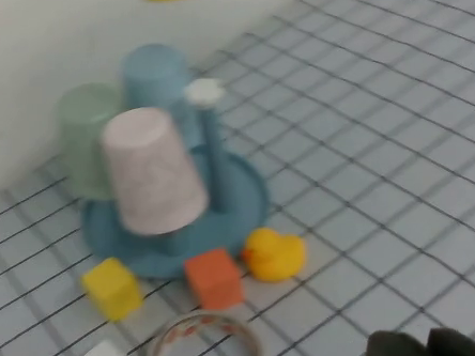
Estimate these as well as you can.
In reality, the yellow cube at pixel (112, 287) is 3.8 cm wide.
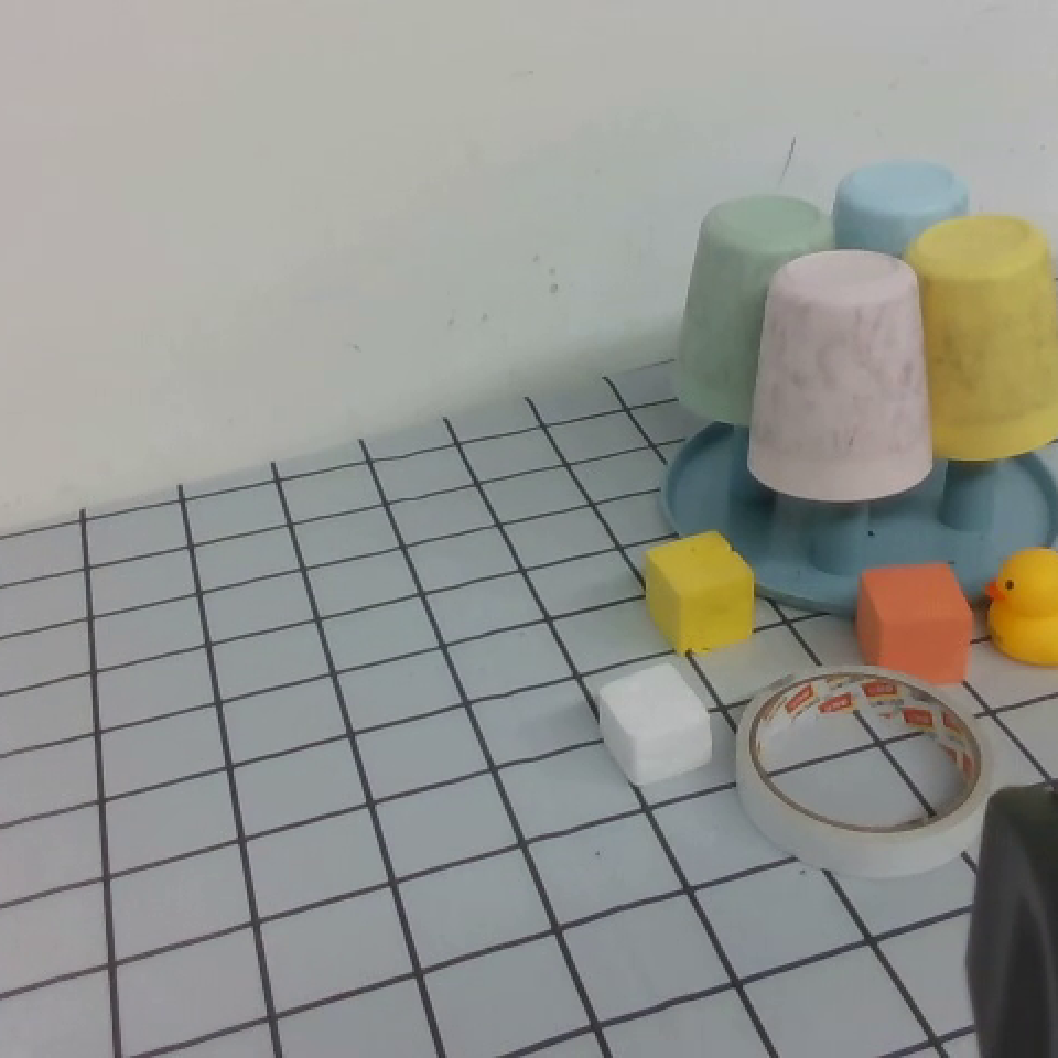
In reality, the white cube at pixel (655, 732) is 3.9 cm wide.
